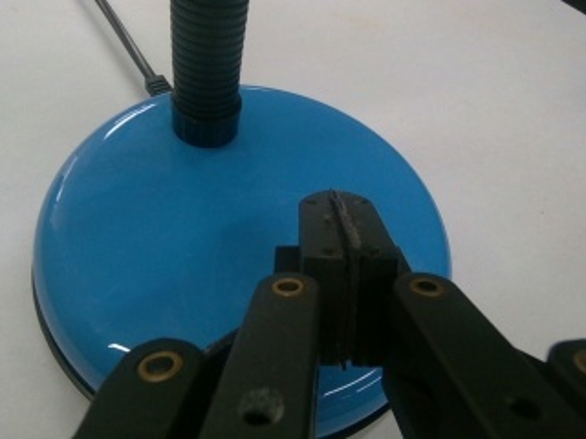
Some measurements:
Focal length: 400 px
Looking at pixel 332,368 and pixel 495,53, the one further back is pixel 495,53.
In camera coordinates, pixel 508,328 has a depth of 15.2 centimetres.
Between pixel 68,225 and pixel 436,150, the one that lies farther from the camera is pixel 436,150.
From the viewpoint of this photo, pixel 497,185 is 20.0 centimetres away.
The segment joining pixel 259,277 and pixel 436,150 has a length of 13.6 centimetres.
